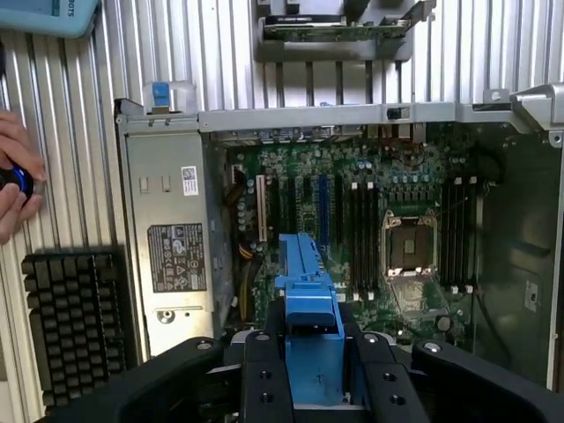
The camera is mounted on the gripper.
> From where the camera stands, is point <87, 75> or point <180, 252> closer? Reply in plain English.
Going with point <180, 252>.
> What depth does the camera see point <253, 181> at? Roughly is fine. Reply in plain English.
Estimated at 45 cm.
> For this photo, is point <244, 319> or point <367, 294> closer to the camera? Reply in plain English.
Point <244, 319>, by the look of it.
> Based on this photo, what's the distance between point <441, 37> and point <253, 181>? Roughly is fine. Reply in plain English.
I'd say 31 cm.
